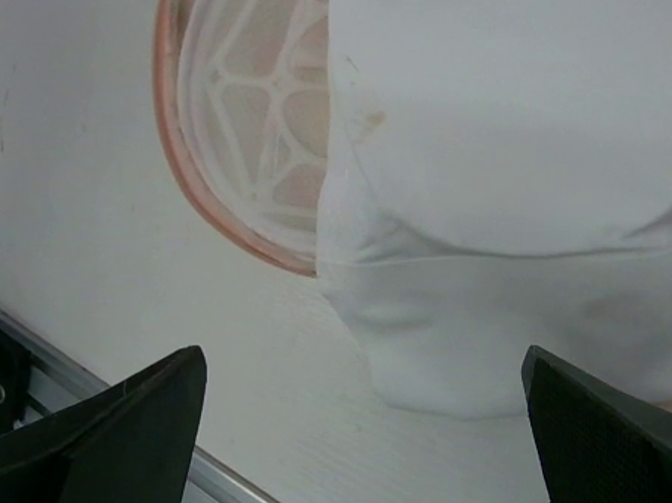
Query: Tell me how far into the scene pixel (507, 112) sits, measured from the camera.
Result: 18.1 centimeters
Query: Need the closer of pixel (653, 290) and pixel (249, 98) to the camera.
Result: Pixel (653, 290)
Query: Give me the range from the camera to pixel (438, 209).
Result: 19.7 centimeters
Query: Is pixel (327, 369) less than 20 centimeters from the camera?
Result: No
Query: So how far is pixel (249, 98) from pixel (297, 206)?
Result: 6.0 centimeters
